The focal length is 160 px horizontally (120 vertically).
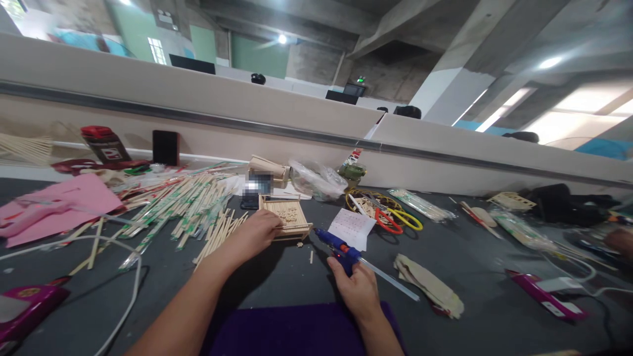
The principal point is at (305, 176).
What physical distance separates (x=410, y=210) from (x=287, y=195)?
50.2cm

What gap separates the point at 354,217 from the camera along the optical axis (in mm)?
460

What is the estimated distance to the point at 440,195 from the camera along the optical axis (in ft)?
2.858

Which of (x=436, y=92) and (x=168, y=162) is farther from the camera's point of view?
(x=436, y=92)

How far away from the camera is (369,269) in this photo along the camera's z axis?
0.260m

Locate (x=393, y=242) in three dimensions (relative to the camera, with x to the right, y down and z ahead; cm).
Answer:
(26.2, 26.0, 46.5)

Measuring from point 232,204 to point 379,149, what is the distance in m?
0.563

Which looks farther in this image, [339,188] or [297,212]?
[339,188]

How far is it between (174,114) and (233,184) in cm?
32.3

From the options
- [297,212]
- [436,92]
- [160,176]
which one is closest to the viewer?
[297,212]

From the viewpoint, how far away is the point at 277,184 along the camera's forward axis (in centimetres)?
59.1

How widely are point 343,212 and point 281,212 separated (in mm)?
185

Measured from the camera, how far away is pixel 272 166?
0.549m

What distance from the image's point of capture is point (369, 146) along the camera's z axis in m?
0.564

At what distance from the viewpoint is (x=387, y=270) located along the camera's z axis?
36.6 centimetres

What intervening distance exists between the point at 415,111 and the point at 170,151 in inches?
55.29

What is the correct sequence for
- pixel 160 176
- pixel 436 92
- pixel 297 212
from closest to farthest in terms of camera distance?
pixel 297 212
pixel 160 176
pixel 436 92

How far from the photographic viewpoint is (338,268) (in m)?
0.278

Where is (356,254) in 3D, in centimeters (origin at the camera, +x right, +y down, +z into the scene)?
(8.2, 16.8, 25.4)

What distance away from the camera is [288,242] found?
386 millimetres

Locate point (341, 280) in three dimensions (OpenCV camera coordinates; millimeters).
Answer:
(60, 230, 261)

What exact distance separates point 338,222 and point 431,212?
16.78 inches
